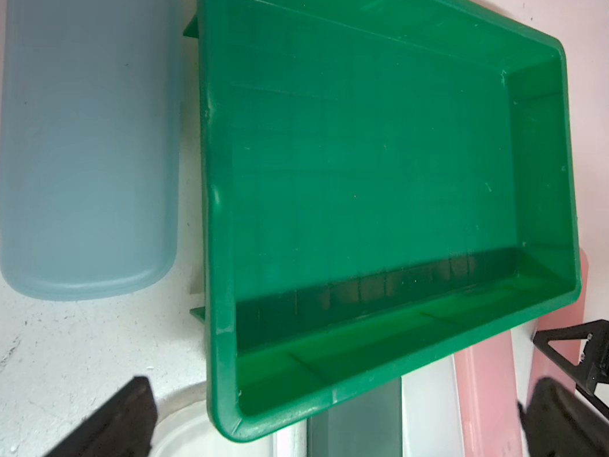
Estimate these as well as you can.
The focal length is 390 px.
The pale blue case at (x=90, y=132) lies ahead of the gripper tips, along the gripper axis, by 115mm.
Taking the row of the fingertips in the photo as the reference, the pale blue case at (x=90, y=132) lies above it.
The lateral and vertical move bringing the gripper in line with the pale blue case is 120mm left and 23mm up.
